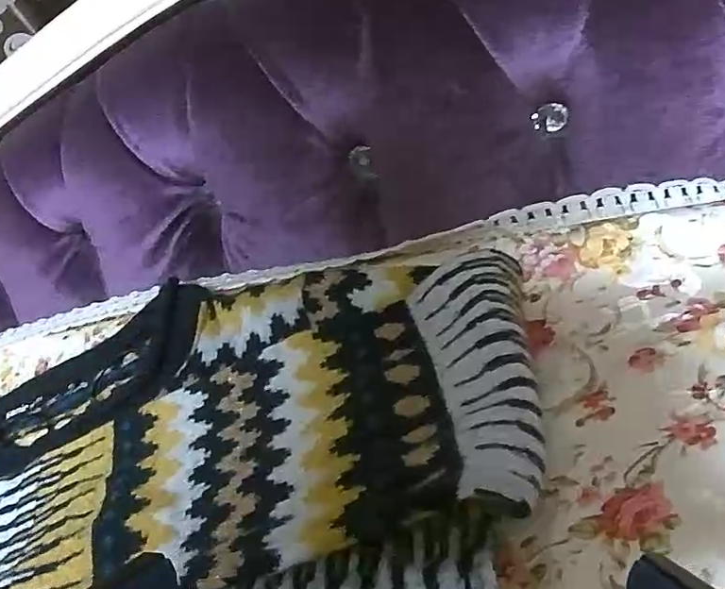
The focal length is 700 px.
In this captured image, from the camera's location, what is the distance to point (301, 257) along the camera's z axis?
360 millimetres

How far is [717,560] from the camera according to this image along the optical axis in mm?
162

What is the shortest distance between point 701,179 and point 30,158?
0.372 m

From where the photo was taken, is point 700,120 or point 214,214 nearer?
point 700,120

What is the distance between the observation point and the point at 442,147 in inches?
12.67

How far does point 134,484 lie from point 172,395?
0.051 meters

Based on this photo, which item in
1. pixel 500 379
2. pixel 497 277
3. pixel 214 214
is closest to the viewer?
pixel 500 379

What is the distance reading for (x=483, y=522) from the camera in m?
0.189

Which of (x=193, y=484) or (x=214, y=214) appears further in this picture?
(x=214, y=214)

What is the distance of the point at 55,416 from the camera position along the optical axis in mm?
336

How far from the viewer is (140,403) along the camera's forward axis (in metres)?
0.308

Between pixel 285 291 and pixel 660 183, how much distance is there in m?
0.181

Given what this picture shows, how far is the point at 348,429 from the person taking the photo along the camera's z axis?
0.237 meters

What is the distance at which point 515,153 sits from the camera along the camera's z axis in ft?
1.035

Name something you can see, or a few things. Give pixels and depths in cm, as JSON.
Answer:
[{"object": "sweater", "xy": [258, 462], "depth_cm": 24.4}, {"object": "purple tufted headboard", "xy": [494, 93], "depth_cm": 30.4}]

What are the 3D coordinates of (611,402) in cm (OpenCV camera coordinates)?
(8.4, 3.5, 22.4)

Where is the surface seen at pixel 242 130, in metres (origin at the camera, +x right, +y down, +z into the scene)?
(-0.060, -0.082, 0.339)

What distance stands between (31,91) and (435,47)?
0.260 metres
